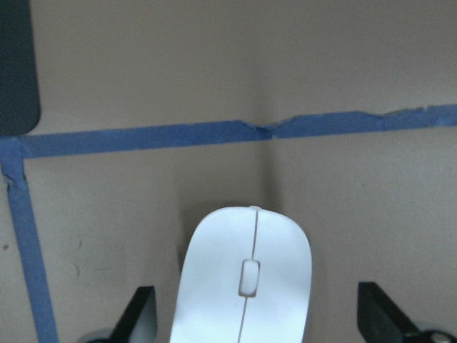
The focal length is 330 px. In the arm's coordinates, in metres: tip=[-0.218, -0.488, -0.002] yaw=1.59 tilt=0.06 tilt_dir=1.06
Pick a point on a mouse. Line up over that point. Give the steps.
Mouse: at (243, 285)
Where the gripper would land: (254, 291)
Offset right in the image ~ -0.008 m
Offset up in the image ~ 0.013 m
Image right, in the arm's axes = (cos(yaw), sin(yaw)) = (cos(1.59), sin(1.59)) = (-0.019, 1.000)
Image up, in the arm's axes = (-sin(yaw), cos(yaw)) = (-1.000, -0.019)
Move = offset right * image right + offset up * image up = -0.008 * (-0.019, 1.000) + 0.013 * (-1.000, -0.019) = (-0.013, -0.008) m
New position = tip + move = (-0.218, -0.488) + (-0.013, -0.008) = (-0.231, -0.496) m
Distance to move = sqrt((-0.013)**2 + (-0.008)**2) = 0.015 m
Already lined up (within 0.02 m)? 0.015 < 0.02, so yes
